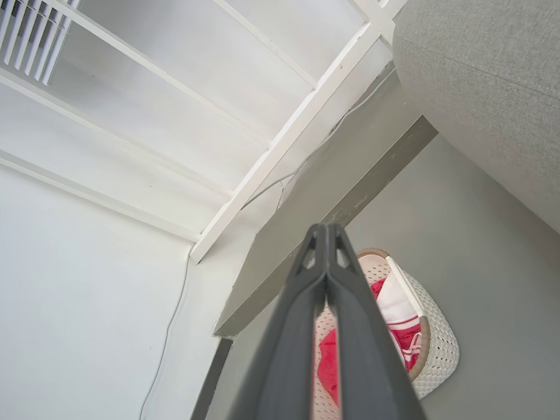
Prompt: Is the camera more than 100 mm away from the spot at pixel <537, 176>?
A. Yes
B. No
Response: A

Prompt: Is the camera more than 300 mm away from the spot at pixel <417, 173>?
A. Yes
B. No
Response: A

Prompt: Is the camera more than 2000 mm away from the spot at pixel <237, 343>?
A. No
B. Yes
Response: A

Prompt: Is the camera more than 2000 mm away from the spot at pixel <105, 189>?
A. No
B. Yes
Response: A

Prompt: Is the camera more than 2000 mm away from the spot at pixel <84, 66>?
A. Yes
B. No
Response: B

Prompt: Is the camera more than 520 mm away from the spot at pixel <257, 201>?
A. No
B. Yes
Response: B

